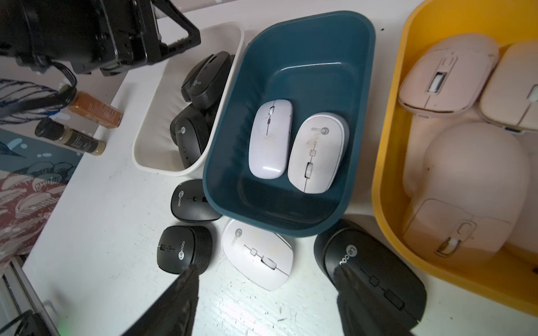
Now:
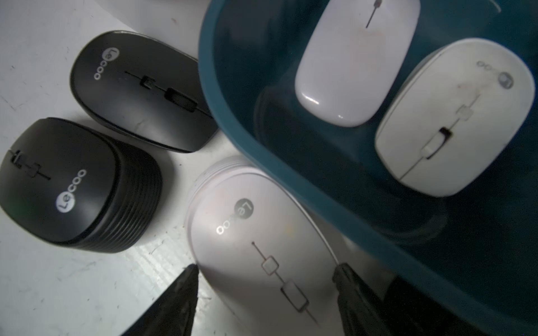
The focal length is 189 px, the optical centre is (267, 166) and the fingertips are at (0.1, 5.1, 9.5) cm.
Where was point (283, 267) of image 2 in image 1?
[259, 251]
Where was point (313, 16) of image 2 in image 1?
[248, 138]
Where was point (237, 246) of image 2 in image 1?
[239, 248]
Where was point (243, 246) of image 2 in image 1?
[241, 247]
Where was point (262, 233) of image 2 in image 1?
[247, 239]
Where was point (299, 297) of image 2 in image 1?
[271, 262]
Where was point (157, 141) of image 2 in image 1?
[205, 219]
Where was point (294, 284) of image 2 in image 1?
[266, 257]
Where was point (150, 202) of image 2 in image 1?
[209, 246]
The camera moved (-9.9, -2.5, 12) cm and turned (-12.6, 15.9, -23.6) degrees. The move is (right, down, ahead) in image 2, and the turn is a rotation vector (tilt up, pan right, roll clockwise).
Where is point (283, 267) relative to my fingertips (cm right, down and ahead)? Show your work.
In image 1: (259, 251)
Lens distortion: small
With the camera's turn undone = (259, 251) rotated by (12.6, -15.9, 23.6) degrees = (182, 189)
Parallax in x = 182 - 283 = -101 px
Pixels from centre = 182 - 267 = -85 px
Depth = (focal length · move right - pixels from centre · move ahead) / parallax = (189 · (-9.9) - (-85) · 12) / (-101) = (-1871.1 - (-1020)) / (-101) = -851.1 / (-101) = 8.4 cm
Right of the camera ≈ 0.8 cm
Down from the camera ≈ 4.2 cm
From the fingertips = (right, down, depth) - fingertips = (0.8, 4.2, 8.4) - (0.1, 5.1, 9.5) = (0.7, -0.9, -1.1) cm
Between the fingers? maybe
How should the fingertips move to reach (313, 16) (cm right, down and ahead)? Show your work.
In image 1: (248, 138)
Lens distortion: small
With the camera's turn undone = (248, 138) rotated by (12.6, -15.9, 23.6) degrees = (215, 73)
Parallax in x = 215 - 313 = -98 px
Pixels from centre = 215 - 267 = -52 px
Depth = (focal length · move right - pixels from centre · move ahead) / parallax = (189 · (-9.9) - (-52) · 12) / (-98) = (-1871.1 - (-624)) / (-98) = -1247.1 / (-98) = 12.7 cm
Right of the camera ≈ 3.2 cm
Down from the camera ≈ -9.4 cm
From the fingertips = (right, down, depth) - fingertips = (3.2, -9.4, 12.7) - (0.1, 5.1, 9.5) = (3.1, -14.5, 3.2) cm
Between the fingers? no
